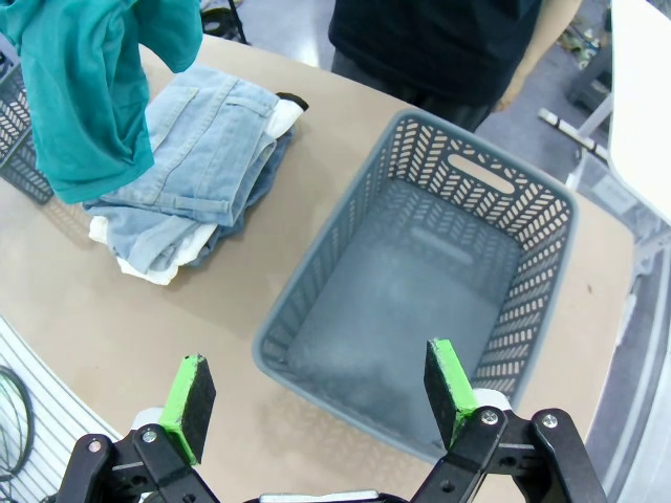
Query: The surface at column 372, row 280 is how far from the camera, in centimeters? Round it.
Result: 44 cm
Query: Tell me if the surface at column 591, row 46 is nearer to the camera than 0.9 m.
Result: no
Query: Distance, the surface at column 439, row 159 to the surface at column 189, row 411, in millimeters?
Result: 394 mm
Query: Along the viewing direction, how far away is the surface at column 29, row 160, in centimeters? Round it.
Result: 40 cm
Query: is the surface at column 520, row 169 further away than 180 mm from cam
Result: yes
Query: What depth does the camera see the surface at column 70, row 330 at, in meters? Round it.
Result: 0.41 m
